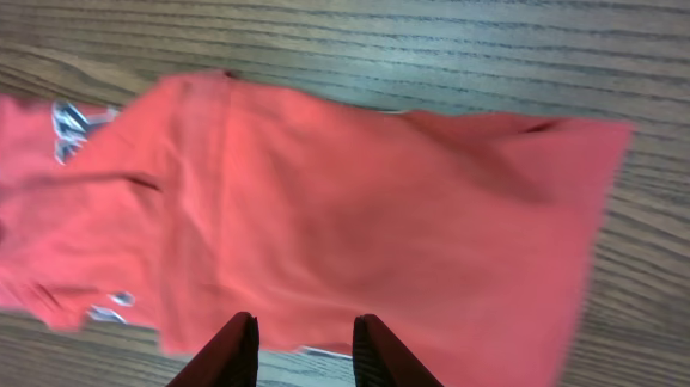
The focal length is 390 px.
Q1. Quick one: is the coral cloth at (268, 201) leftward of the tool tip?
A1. Yes.

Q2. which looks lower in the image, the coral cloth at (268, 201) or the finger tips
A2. The finger tips are lower in the image.

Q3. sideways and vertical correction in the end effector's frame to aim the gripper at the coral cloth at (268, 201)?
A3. It's 2.2 centimeters left and 3.1 centimeters down in the gripper's frame.

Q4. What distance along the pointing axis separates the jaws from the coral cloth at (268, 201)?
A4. The coral cloth at (268, 201): 13.9 centimeters.

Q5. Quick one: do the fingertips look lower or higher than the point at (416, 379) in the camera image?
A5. In the camera image, the fingertips appear higher than the point at (416, 379).

